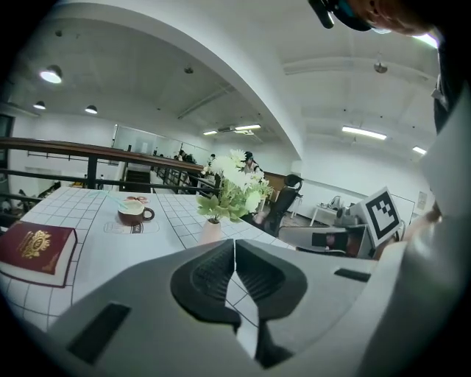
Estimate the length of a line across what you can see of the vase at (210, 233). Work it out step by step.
Physical span ≈ 4.9 cm
Opposite edges: (202, 232), (221, 235)
Span in the image = √((221 - 202)² + (235 - 232)²) = 19 px
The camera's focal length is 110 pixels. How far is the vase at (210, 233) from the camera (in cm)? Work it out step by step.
Depth = focal length · physical span / span in the image = 110 · 4.9 / 19 = 28.4 cm
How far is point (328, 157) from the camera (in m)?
3.18
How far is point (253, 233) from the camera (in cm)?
50.9
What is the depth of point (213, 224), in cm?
26.5
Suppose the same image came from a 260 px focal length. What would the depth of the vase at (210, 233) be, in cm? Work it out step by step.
Depth = focal length · physical span / span in the image = 260 · 4.9 / 19 = 67.1 cm
